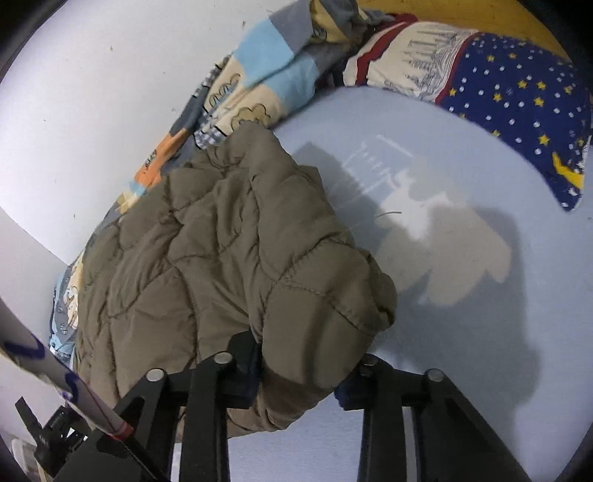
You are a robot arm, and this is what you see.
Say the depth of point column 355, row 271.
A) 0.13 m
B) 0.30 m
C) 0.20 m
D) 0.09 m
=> D)
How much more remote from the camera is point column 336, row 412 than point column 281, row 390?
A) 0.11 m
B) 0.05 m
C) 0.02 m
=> B)
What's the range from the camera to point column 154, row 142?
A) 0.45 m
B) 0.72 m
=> B)
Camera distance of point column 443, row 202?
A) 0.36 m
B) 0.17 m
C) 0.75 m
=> B)
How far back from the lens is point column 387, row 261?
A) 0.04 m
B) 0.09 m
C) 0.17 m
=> C)
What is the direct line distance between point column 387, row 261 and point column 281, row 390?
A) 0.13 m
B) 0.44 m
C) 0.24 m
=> A)
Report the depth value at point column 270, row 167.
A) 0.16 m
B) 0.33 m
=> A)
